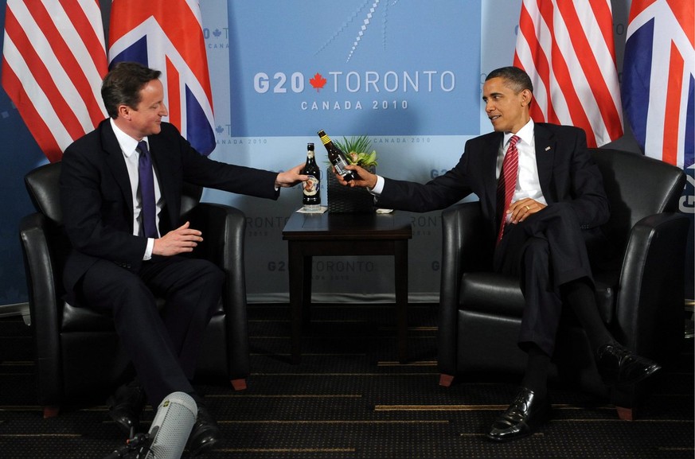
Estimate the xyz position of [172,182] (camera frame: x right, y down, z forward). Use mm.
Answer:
(-675, -181, 3170)

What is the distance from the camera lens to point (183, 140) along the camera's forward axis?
3363 millimetres

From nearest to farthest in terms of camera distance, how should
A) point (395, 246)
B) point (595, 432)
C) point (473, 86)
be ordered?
point (595, 432) → point (395, 246) → point (473, 86)

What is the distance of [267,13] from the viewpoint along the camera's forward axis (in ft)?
13.7

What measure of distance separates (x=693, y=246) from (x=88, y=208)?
2.94 metres

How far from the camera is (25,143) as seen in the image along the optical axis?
420cm

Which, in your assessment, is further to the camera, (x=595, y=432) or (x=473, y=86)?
(x=473, y=86)

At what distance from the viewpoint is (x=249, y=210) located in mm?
4418

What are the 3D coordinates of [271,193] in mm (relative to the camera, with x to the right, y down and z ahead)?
(-320, -150, 3441)

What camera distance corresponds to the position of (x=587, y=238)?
3133mm

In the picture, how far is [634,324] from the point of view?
9.23 ft

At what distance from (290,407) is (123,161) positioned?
1.09 m

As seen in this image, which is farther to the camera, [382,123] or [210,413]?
[382,123]

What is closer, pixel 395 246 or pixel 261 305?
pixel 395 246

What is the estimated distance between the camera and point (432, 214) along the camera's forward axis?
4387 millimetres

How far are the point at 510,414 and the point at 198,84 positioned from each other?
2241 mm

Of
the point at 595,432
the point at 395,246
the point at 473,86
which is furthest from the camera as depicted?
the point at 473,86

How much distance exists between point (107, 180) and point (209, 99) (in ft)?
3.93

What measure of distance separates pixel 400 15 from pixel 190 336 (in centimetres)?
212

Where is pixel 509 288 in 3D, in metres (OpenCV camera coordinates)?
(0.59, 0.21, 3.00)

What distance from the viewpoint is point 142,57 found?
3977mm

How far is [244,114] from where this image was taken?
14.0 ft

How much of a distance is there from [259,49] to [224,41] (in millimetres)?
187
